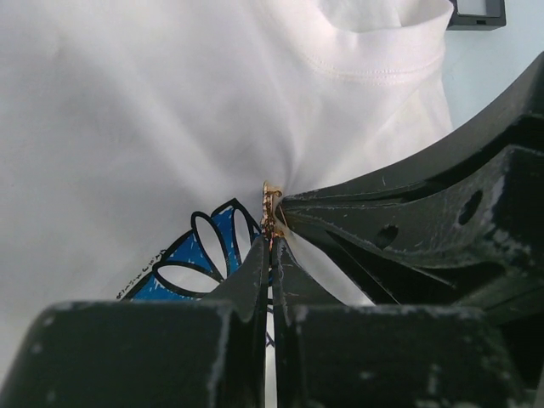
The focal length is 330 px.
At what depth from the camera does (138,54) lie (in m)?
0.132

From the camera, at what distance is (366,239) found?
3.93 inches

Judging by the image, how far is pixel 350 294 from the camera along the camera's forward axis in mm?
186

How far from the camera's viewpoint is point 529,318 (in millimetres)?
62

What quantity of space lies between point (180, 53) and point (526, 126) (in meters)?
0.126

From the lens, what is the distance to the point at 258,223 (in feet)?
0.527

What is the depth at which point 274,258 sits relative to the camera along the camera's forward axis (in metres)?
0.117

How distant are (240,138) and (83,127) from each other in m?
0.064

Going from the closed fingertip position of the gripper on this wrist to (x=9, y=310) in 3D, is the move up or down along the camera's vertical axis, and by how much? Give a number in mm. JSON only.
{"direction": "down", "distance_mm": 19}

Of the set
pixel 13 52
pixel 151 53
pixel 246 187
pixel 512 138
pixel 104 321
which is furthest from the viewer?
pixel 246 187

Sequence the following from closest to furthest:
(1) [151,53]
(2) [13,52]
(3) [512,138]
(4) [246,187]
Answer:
(3) [512,138] < (2) [13,52] < (1) [151,53] < (4) [246,187]

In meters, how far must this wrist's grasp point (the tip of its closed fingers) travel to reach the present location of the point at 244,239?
0.015

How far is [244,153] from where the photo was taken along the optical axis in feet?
0.511

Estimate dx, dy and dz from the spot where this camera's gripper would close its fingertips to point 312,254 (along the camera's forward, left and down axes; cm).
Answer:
(2.8, -2.2, 0.8)

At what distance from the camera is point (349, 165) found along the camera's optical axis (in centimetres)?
18.7

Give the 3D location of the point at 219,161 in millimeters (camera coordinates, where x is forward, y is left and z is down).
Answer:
(150, 25, -20)

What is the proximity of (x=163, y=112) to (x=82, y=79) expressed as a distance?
0.101 ft

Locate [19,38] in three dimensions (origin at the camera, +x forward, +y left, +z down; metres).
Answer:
(0.114, 0.088, -0.058)

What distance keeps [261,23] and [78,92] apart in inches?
3.43

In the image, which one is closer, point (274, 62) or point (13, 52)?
point (13, 52)

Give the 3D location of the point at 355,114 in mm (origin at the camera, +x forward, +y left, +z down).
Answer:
(186, -45, -52)

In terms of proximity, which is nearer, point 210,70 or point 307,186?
point 210,70

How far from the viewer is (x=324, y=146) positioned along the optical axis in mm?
178

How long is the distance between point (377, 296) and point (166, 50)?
0.428 ft

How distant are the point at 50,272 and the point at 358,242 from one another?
0.111 meters

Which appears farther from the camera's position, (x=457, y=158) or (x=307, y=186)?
(x=307, y=186)

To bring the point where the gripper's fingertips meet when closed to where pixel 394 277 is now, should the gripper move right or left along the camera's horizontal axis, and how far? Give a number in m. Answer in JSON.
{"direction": "right", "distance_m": 0.043}
